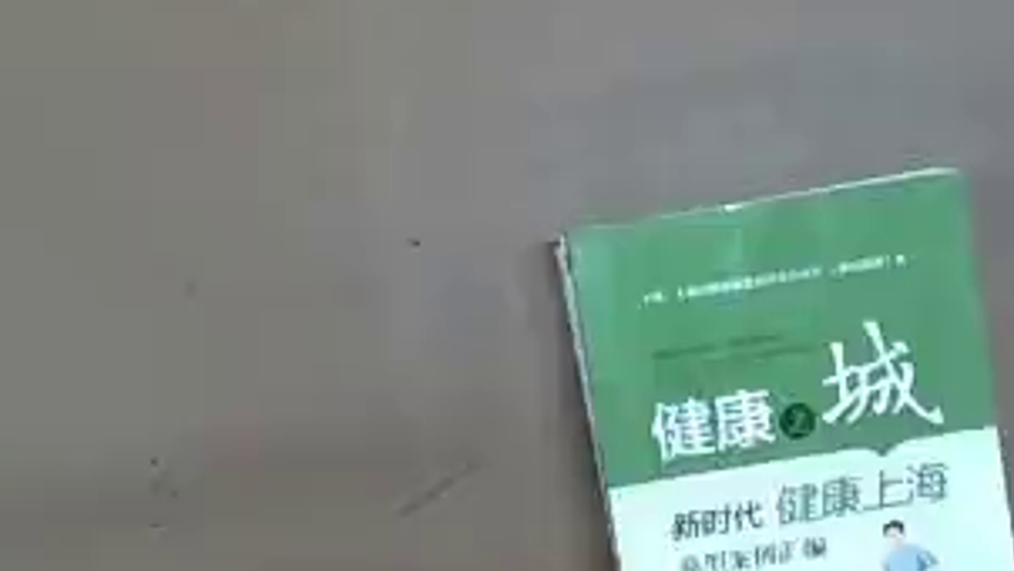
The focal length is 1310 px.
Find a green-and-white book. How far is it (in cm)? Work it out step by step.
Location: (807, 465)
Opposite edges: (606, 503), (1001, 440)
Size in pixels = sqrt((1001 - 606)^2 + (503 - 440)^2) = 400 px
Actual size ≈ 17.4 cm
Depth = focal length * actual size / size in pixels = 1310 * 17.4 / 400 = 57.0 cm
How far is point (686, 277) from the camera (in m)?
0.56
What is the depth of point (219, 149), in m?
0.59
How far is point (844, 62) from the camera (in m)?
0.60
